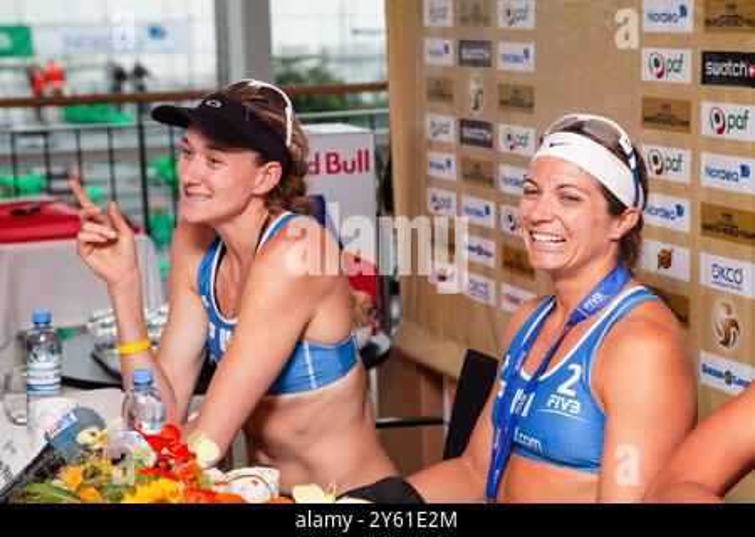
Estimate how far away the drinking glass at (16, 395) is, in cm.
281.0
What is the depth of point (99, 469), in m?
1.699
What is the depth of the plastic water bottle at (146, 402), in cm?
215.0
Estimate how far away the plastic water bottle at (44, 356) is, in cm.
277.5
